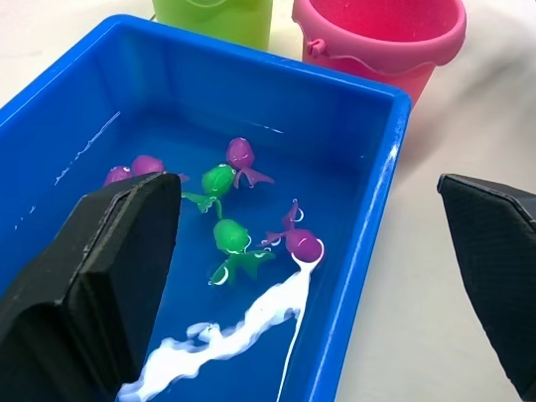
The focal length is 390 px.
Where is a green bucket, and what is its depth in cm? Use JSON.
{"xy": [221, 2], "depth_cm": 26.4}
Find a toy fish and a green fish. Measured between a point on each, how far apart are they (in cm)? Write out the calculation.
Toy fish: pixel (241, 156), depth ≈ 24.9 cm
Green fish: pixel (232, 239), depth ≈ 21.5 cm
Difference across the image ≈ 5.0 cm
Depth difference = 24.9 − 21.5 = 3.4 cm
Straight-line distance = √(difference across the image² + depth difference²) = √(5.0² + 3.4²) = 6.0 cm
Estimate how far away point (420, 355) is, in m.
0.210
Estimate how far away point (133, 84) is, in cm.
26.2
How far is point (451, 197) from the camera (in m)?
0.098
